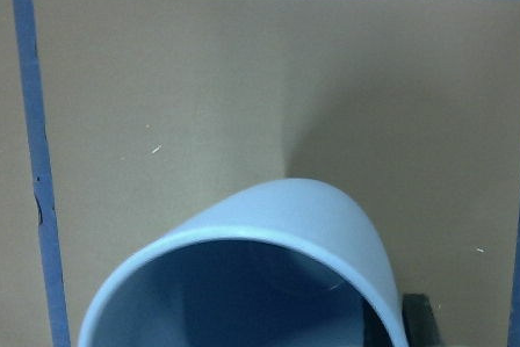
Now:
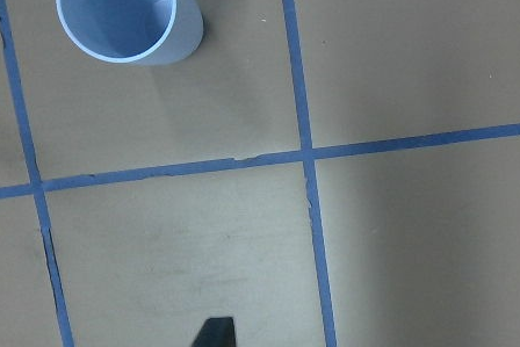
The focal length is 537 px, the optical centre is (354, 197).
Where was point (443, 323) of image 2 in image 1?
out of view
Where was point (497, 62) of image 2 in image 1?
out of view
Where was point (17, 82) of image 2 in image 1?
[54, 278]
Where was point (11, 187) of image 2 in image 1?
out of view
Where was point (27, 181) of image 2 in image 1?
out of view
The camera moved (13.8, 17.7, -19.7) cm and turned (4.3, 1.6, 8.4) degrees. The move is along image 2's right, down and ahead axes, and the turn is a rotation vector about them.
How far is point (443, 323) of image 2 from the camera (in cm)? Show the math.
Same point in image 1: out of view, so can't triangulate
Depth by eye ≈ 48.1 cm
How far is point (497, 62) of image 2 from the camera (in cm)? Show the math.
Same point in image 1: out of view, so can't triangulate
Depth by eye ≈ 46.4 cm
